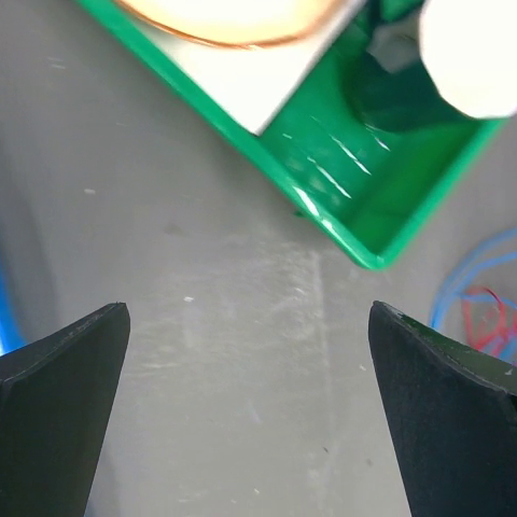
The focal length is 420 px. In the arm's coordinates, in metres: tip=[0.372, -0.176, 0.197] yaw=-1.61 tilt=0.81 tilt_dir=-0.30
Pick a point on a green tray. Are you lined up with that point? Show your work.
Green tray: at (369, 187)
Spot straight below the gripper: (187, 263)
Gap right in the picture ≈ 0.149 m
Gap up in the picture ≈ 0.059 m
Picture right, in the arm's axes = (cos(yaw), sin(yaw)) = (cos(-1.61), sin(-1.61)) = (-0.039, -0.999)
Picture up, in the arm's axes = (-sin(yaw), cos(yaw)) = (0.999, -0.039)
Move = gap right · picture right + gap up · picture up = 0.149 · (-0.039, -0.999) + 0.059 · (0.999, -0.039) = (0.053, -0.151) m
Goal = tip + move = (0.372, -0.176) + (0.053, -0.151) = (0.425, -0.327) m
Distance to move = √(0.053² + (-0.151)²) = 0.160 m
Lined up (within 0.02 m)? 0.160 ≥ 0.02, so no
